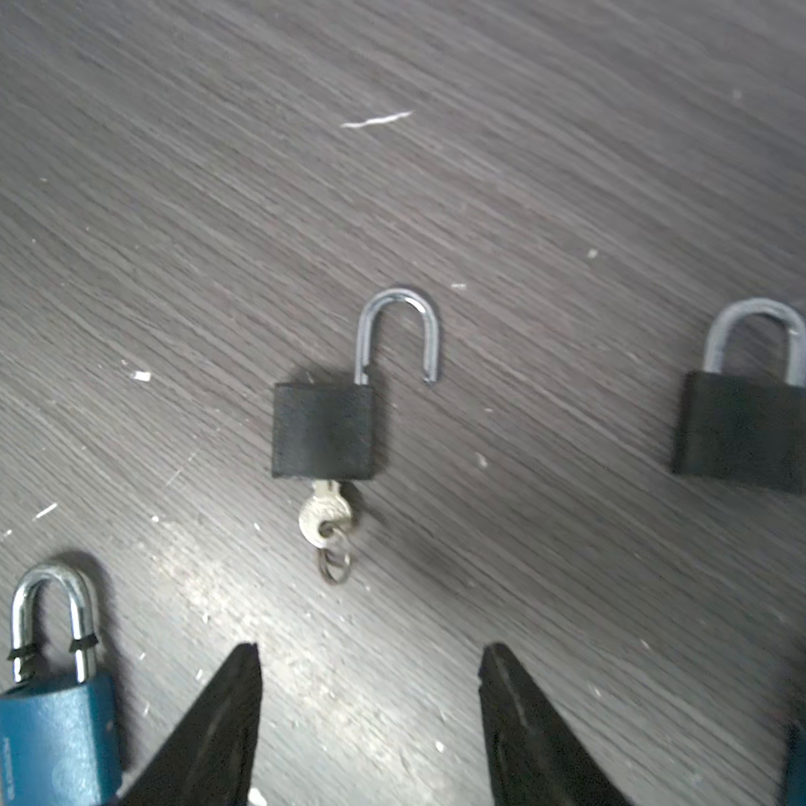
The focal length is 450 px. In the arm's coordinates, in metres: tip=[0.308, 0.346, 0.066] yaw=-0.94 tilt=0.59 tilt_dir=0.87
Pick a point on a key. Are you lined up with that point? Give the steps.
Key: pixel (328, 510)
Going straight down, the gripper lands at: (393, 594)
Offset right in the picture ≈ -0.020 m
Offset up in the picture ≈ 0.025 m
Picture right, in the arm's axes = (cos(yaw), sin(yaw)) = (cos(-0.94), sin(-0.94)) = (0.590, -0.808)
Picture up, in the arm's axes = (-sin(yaw), cos(yaw)) = (0.808, 0.590)
Move = offset right × picture right + offset up × picture up = -0.020 × (0.590, -0.808) + 0.025 × (0.808, 0.590) = (0.008, 0.031) m
Goal = tip + move = (0.308, 0.346) + (0.008, 0.031) = (0.316, 0.377) m
Distance to move = √(0.008² + 0.031²) = 0.032 m
Lined up (within 0.02 m)? 0.032 ≥ 0.02, so no
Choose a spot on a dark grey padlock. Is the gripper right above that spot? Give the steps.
Dark grey padlock: pixel (323, 415)
Going straight down, the gripper lands at: (393, 594)
Offset right in the picture ≈ -0.020 m
Offset up in the picture ≈ 0.053 m
Picture right, in the arm's axes = (cos(yaw), sin(yaw)) = (cos(-0.94), sin(-0.94)) = (0.590, -0.808)
Picture up, in the arm's axes = (-sin(yaw), cos(yaw)) = (0.808, 0.590)
Move = offset right × picture right + offset up × picture up = -0.020 × (0.590, -0.808) + 0.053 × (0.808, 0.590) = (0.031, 0.047) m
Goal = tip + move = (0.308, 0.346) + (0.031, 0.047) = (0.339, 0.393) m
Distance to move = √(0.031² + 0.047²) = 0.056 m
Lined up (within 0.02 m)? 0.056 ≥ 0.02, so no
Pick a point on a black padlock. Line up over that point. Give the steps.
Black padlock: pixel (744, 418)
Going straight down, the gripper lands at: (393, 594)
Offset right in the picture ≈ 0.100 m
Offset up in the picture ≈ 0.050 m
Picture right, in the arm's axes = (cos(yaw), sin(yaw)) = (cos(-0.94), sin(-0.94)) = (0.590, -0.808)
Picture up, in the arm's axes = (-sin(yaw), cos(yaw)) = (0.808, 0.590)
Move = offset right × picture right + offset up × picture up = 0.100 × (0.590, -0.808) + 0.050 × (0.808, 0.590) = (0.099, -0.051) m
Goal = tip + move = (0.308, 0.346) + (0.099, -0.051) = (0.407, 0.295) m
Distance to move = √(0.099² + (-0.051)²) = 0.111 m
Lined up already (within 0.02 m)? 0.111 ≥ 0.02, so no
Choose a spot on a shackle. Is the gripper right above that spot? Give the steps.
Shackle: pixel (753, 306)
Going straight down, the gripper lands at: (393, 594)
Offset right in the picture ≈ 0.106 m
Offset up in the picture ≈ 0.080 m
Picture right, in the arm's axes = (cos(yaw), sin(yaw)) = (cos(-0.94), sin(-0.94)) = (0.590, -0.808)
Picture up, in the arm's axes = (-sin(yaw), cos(yaw)) = (0.808, 0.590)
Move = offset right × picture right + offset up × picture up = 0.106 × (0.590, -0.808) + 0.080 × (0.808, 0.590) = (0.127, -0.038) m
Goal = tip + move = (0.308, 0.346) + (0.127, -0.038) = (0.435, 0.308) m
Distance to move = √(0.127² + (-0.038)²) = 0.133 m
Lined up (within 0.02 m)? 0.133 ≥ 0.02, so no
